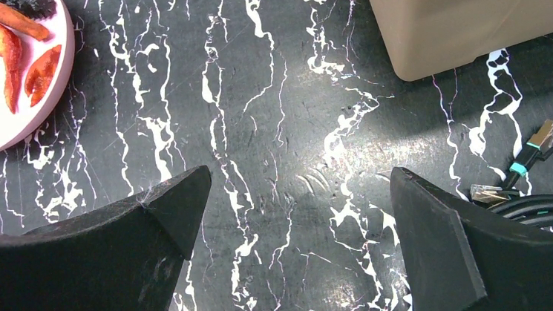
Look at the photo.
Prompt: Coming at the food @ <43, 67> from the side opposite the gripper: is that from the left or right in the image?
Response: Left

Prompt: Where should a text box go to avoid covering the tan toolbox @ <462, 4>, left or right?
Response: Left

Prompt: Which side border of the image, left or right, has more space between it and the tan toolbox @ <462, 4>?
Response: Left

